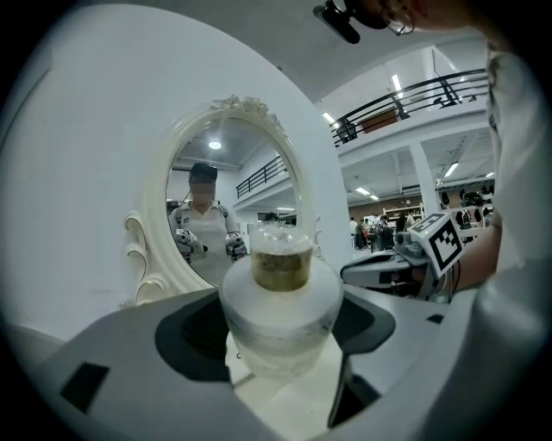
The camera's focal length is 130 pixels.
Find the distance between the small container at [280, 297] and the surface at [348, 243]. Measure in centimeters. about 92.2 centimetres
